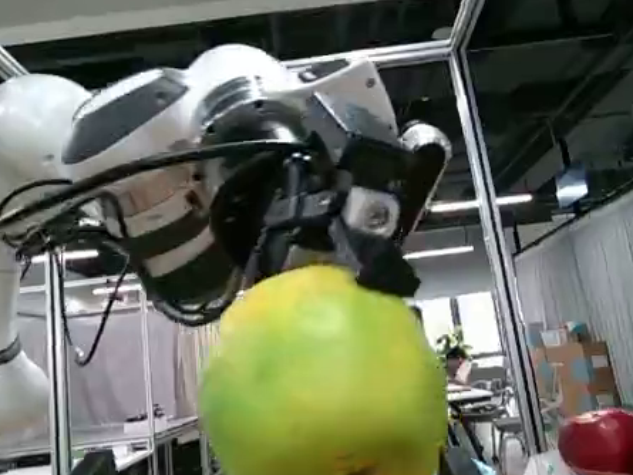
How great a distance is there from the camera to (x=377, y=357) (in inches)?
6.21

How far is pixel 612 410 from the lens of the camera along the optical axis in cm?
52.9

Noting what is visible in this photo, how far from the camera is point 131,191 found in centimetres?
33.7

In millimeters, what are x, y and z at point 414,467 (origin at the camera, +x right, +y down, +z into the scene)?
(29, 67, 158)

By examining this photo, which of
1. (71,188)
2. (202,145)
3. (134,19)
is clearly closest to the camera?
(202,145)

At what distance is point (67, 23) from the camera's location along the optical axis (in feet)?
8.64

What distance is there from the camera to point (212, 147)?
0.29m

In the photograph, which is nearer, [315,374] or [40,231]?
[315,374]

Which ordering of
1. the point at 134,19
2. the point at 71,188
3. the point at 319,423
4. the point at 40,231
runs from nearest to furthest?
the point at 319,423 → the point at 71,188 → the point at 40,231 → the point at 134,19

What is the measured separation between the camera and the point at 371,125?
0.797 feet

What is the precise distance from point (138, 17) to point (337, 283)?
2.84 metres

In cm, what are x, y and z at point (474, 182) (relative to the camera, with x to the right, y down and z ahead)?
(40.9, -14.1, 143.4)

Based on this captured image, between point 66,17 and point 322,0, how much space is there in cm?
122.0

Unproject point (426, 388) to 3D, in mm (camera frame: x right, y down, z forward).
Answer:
(32, 45, 161)

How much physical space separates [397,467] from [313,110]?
0.17m

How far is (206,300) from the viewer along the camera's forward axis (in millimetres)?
371

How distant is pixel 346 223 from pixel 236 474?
10.3 centimetres

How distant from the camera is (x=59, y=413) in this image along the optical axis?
138.1cm

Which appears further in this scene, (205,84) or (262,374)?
(205,84)

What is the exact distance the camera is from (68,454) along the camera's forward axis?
4.602 ft

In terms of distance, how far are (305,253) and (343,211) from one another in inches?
1.32

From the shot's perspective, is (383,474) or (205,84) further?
(205,84)

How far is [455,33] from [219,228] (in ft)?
4.36
